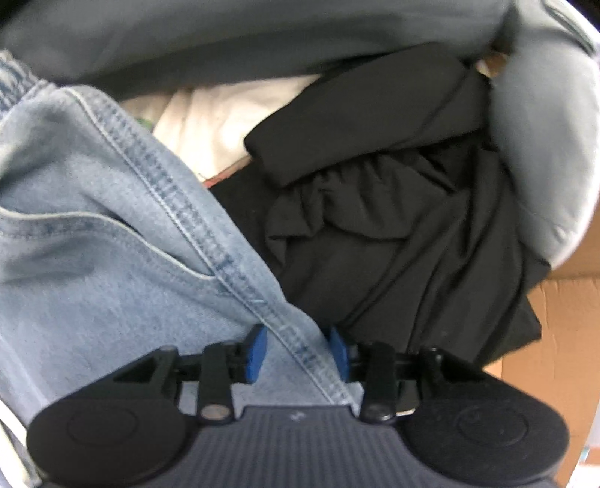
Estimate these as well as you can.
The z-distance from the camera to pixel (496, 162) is 4.6 in.
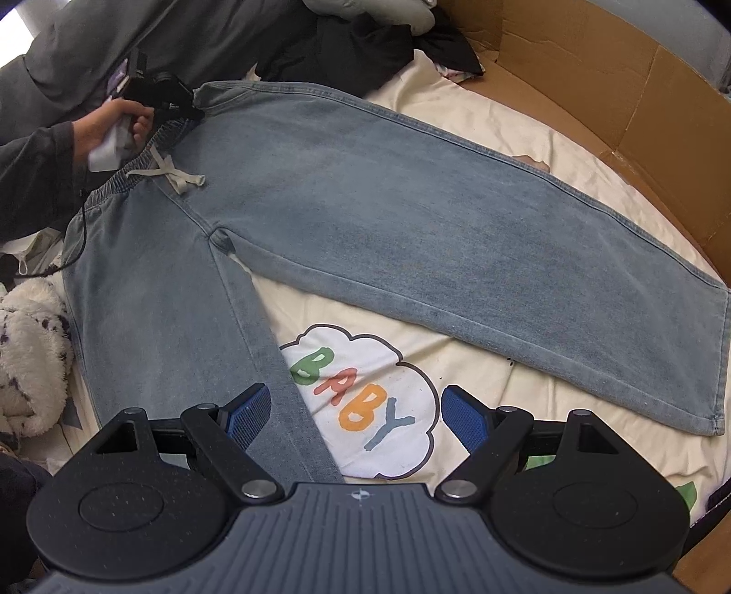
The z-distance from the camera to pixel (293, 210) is 15.4 in.
